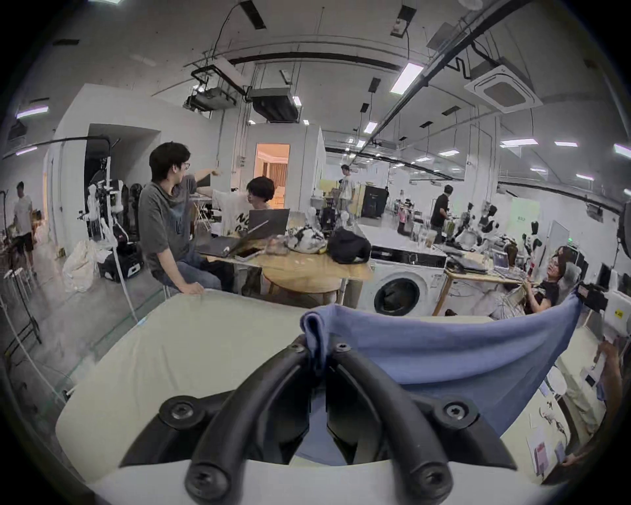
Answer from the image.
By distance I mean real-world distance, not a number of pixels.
Going straight from the spot at 473,319 to the spot at 279,143 covers 6.088 m.
The spot at 268,161 sits 5.743 m from the camera.
As the crow flies, the spot at 205,330 to the spot at 263,351 is 0.261 m.
From the viewpoint of this photo, the spot at 205,330 is 0.633 m away.
Measured from the camera, the spot at 332,90 sits behind the spot at 263,351 by 4.618 m.
